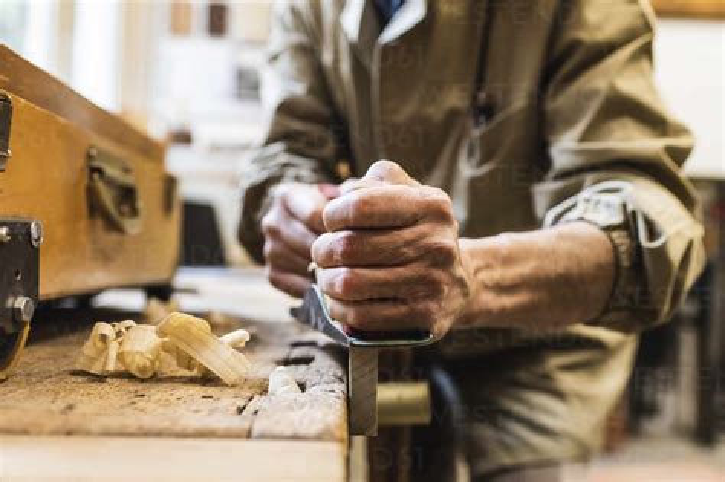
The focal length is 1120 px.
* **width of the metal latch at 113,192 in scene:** 4.2 centimetres.
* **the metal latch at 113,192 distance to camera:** 97.3 centimetres.
